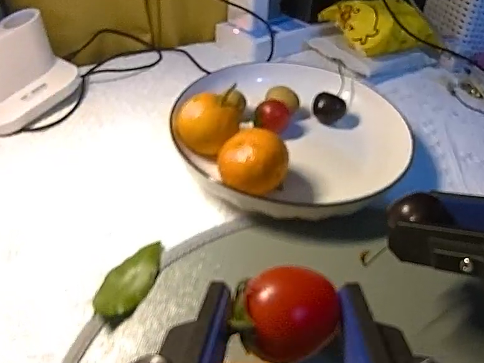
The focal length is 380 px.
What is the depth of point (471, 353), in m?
0.180
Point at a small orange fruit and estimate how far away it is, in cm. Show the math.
Location: (254, 156)
Endpoints: (219, 150), (288, 170)
Size in the image = √((288 − 219)² + (170 − 150)²) = 72 px
True size ≈ 4.2 cm
Depth = focal length × true size / size in the image = 380 × 4.2 / 72 = 22.2 cm
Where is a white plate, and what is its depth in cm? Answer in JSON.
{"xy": [345, 164], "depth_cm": 27.6}
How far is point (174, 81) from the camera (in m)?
0.350
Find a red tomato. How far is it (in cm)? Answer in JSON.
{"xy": [292, 305], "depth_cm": 10.3}
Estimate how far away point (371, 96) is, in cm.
31.2
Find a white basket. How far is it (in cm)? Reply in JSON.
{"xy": [469, 15], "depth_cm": 41.2}
